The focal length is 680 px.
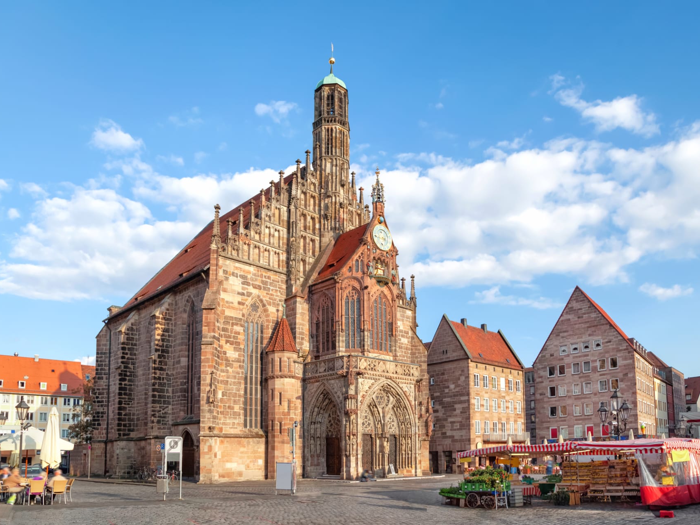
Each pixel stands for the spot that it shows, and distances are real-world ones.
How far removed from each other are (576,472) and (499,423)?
34013 millimetres

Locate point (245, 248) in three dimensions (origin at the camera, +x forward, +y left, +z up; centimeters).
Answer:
(3937, 608, 80)

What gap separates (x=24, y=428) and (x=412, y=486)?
17.1 m

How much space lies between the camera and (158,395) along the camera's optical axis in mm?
40184

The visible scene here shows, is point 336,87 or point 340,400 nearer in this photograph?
point 340,400

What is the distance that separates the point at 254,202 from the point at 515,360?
105 feet

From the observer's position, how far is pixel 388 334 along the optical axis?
138ft

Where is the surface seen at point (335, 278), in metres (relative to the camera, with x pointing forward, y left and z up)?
(39.62, 0.84, -0.92)

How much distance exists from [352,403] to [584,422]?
98.7 ft

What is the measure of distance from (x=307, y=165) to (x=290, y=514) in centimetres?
2857

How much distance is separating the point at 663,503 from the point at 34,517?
1814 centimetres

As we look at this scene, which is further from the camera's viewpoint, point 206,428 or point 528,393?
point 528,393

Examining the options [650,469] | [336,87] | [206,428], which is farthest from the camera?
[336,87]

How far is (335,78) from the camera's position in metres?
48.7

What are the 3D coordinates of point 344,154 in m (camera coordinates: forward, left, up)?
(47.53, 0.40, 7.55)

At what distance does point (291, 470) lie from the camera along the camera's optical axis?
2606 cm

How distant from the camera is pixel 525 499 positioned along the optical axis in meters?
23.6

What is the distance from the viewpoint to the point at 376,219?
42.8 meters

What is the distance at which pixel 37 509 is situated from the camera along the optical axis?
20981 millimetres

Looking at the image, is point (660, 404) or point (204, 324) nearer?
point (204, 324)

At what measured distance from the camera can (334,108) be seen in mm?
47718

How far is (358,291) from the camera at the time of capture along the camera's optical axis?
4069cm

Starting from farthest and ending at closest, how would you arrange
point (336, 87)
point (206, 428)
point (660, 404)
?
1. point (660, 404)
2. point (336, 87)
3. point (206, 428)
